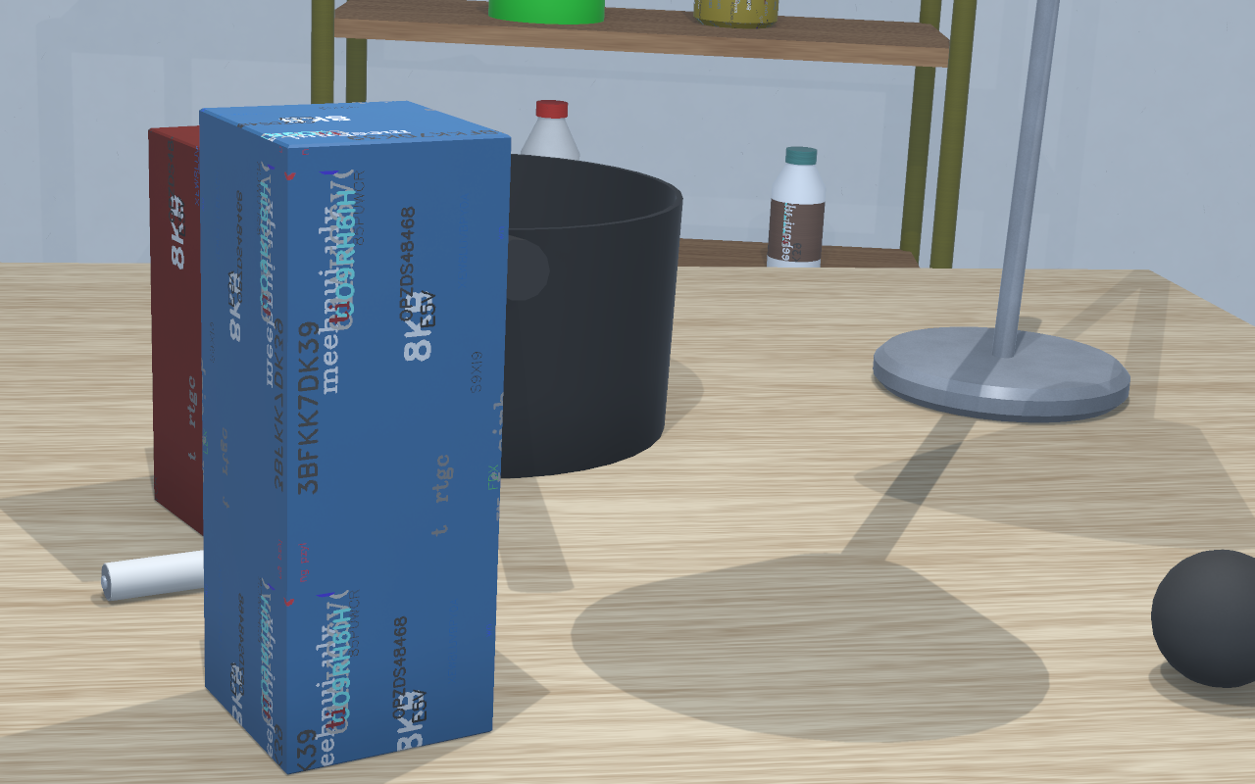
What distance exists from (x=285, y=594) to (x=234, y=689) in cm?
6.5

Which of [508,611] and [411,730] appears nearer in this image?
[411,730]

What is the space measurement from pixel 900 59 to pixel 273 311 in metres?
1.338

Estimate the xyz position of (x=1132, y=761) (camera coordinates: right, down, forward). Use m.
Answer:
(0.167, 0.122, 0.683)

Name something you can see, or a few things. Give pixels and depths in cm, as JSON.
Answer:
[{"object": "battery", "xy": [153, 575], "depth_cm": 77.4}]

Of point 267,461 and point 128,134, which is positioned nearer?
point 267,461

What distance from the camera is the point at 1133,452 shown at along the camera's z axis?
1018 millimetres

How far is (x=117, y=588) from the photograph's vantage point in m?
0.768

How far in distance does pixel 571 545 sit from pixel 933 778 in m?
0.234

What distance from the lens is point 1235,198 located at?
136.24 inches

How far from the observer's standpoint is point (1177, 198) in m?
3.462

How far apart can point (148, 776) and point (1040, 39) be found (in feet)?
2.172

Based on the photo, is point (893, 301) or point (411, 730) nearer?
point (411, 730)

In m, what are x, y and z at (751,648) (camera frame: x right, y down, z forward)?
(0.046, 0.094, 0.760)

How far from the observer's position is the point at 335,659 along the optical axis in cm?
64.3

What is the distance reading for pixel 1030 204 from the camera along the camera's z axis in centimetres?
110.6

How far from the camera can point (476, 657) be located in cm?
67.0

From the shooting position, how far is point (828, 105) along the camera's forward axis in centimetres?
342.7
